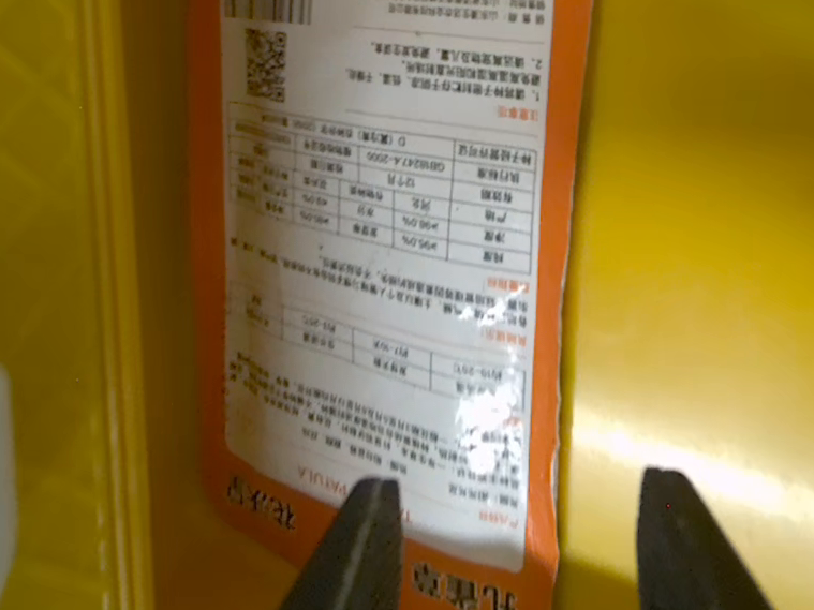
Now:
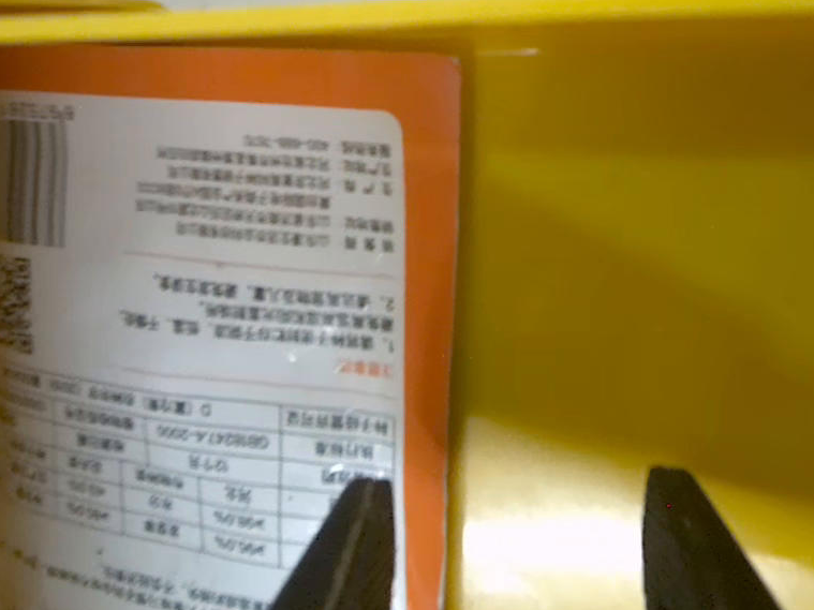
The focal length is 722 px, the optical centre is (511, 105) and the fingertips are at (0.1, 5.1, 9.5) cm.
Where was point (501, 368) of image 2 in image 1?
[622, 107]
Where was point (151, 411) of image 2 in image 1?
[364, 141]
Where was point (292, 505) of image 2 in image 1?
[458, 214]
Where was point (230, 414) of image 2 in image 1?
[419, 145]
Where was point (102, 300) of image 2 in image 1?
[334, 62]
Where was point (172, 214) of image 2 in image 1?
out of view
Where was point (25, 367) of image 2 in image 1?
[278, 112]
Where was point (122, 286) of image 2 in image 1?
[349, 51]
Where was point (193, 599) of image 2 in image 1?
[384, 283]
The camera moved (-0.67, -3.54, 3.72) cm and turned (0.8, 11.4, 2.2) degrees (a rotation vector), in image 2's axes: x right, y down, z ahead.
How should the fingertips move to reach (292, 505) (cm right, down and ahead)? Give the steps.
Same point in image 1: (458, 214)
Lens distortion: small
Without the rotation = (458, 214) rotated by (-0.8, -11.4, -2.2) degrees = (314, 233)
Shift in y = 233 - 505 = -272 px
Pixels from centre = 233 - 105 = 128 px
Depth = (focal length · move down - pixels from centre · move ahead) / shift = (722 · (-3.54) - 128 · 3.72) / (-272) = (-2555.88 - 476.16) / (-272) = -3032.04 / (-272) = 11.1 cm
Right of the camera ≈ -3.4 cm
Down from the camera ≈ 5.7 cm
Offset = (right, down, depth) - fingertips = (-3.4, 5.7, 11.1) - (0.1, 5.1, 9.5) = (-3.5, 0.6, 1.6) cm
Between the fingers? maybe
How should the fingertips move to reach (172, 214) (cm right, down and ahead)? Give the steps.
Same point in image 1: out of view, so can't triangulate
Depth by eye ≈ 12.1 cm
Right of the camera = (x - centre x) · depth / focal length = (172 - 511) · 12.1 / 722 = -5.7 cm
Down from the camera = (y - centre y) · depth / focal length = (214 - 105) · 12.1 / 722 = 1.8 cm
Offset = (right, down, depth) - fingertips = (-5.7, 1.8, 12.1) - (0.1, 5.1, 9.5) = (-5.8, -3.3, 2.6) cm
Between the fingers? no
